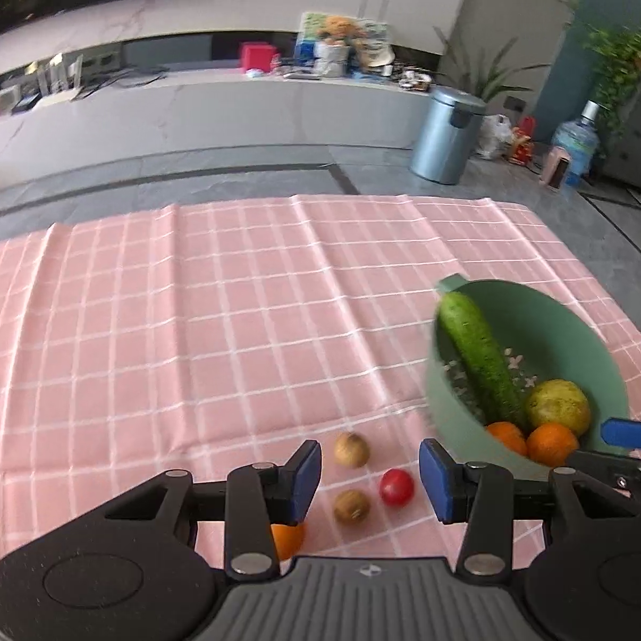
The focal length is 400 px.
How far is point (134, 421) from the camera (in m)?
0.273
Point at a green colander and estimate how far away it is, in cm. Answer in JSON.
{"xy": [580, 338], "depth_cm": 35.6}
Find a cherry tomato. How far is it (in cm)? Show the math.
Pixel: (397, 488)
Edge pixels: (378, 488), (414, 488)
Size in pixels = 414 - 378 = 36 px
True size ~ 2.7 cm
Distance = focal length * true size / size in pixels = 400 * 2.7 / 36 = 30.0 cm
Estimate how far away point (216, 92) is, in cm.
119.2
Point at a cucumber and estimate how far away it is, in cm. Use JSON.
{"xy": [480, 360], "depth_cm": 29.5}
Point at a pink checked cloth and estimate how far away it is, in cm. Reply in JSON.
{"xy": [208, 317], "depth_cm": 35.4}
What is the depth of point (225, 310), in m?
0.364
